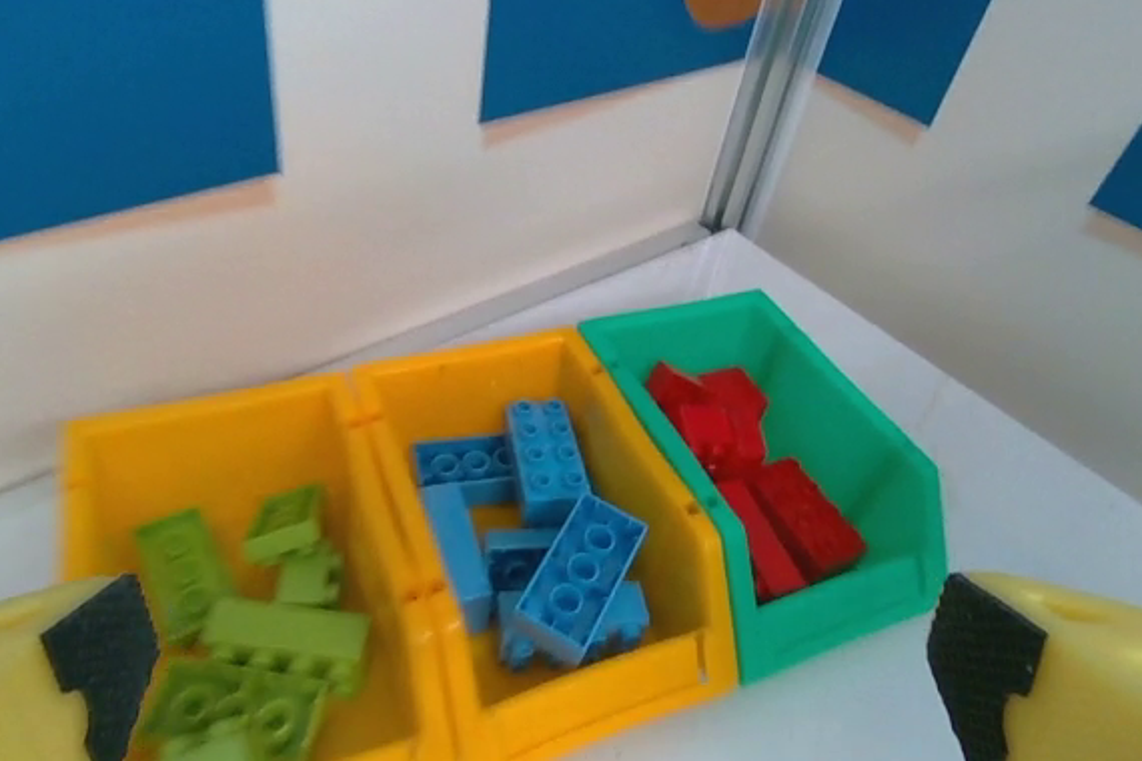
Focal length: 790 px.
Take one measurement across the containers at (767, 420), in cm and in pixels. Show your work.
Physical size ≈ 18.3 cm
Edge pixels: (712, 299), (865, 633)
Apparent size = √((865 − 712)² + (633 − 299)²) = 367 px
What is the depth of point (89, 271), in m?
0.37
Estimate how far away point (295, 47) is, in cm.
37.1
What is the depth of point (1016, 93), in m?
0.50
